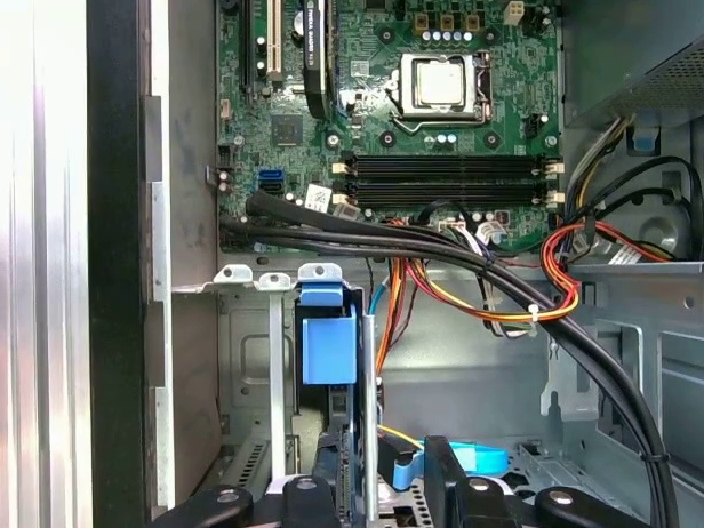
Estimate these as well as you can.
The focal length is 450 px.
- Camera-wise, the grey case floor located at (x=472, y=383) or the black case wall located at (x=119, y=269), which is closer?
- The black case wall is closer to the camera.
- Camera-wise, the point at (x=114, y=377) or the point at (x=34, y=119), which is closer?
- The point at (x=114, y=377) is closer to the camera.
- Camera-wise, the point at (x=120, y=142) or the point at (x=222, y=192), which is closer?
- The point at (x=120, y=142) is closer to the camera.
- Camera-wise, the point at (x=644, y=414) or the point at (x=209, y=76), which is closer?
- The point at (x=644, y=414) is closer to the camera.
